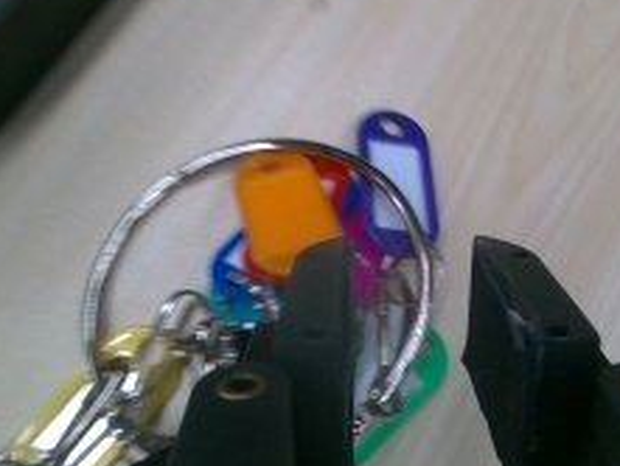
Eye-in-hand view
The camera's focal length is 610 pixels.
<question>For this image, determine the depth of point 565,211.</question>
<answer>~17.3 centimetres</answer>
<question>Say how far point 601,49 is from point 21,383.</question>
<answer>~19.4 centimetres</answer>
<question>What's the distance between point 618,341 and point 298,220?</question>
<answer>~9.6 centimetres</answer>
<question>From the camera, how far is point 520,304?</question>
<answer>~8.2 centimetres</answer>
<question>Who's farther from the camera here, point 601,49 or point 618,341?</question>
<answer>point 601,49</answer>
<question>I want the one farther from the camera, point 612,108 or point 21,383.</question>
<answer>point 612,108</answer>
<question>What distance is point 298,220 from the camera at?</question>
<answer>~14.8 centimetres</answer>
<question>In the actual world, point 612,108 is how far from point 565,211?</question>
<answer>~3.9 centimetres</answer>
